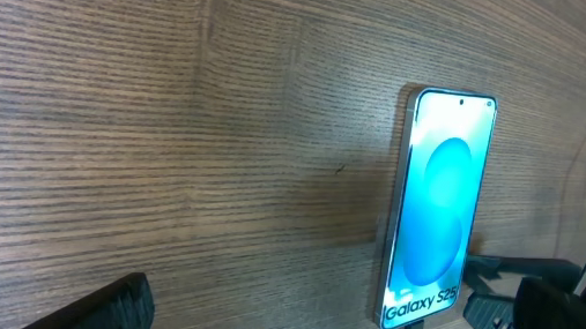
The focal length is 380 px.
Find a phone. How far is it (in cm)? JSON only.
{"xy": [450, 116], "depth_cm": 20.7}
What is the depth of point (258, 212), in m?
0.16
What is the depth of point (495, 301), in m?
0.20
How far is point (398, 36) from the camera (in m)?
0.18
